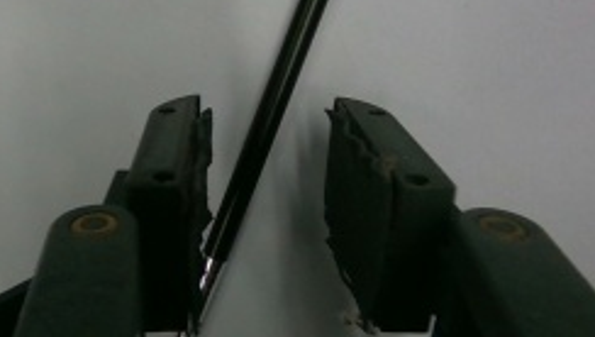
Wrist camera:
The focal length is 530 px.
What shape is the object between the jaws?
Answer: long, thin and straight
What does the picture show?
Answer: A gripper's two worn, dark jaws are open on either side of a slim, shiny black rod against a plain pale grey surface.
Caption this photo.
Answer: Open gripper around a dark rod
How far does the camera sit from the surface at (327, 296)?
Answer: 123mm
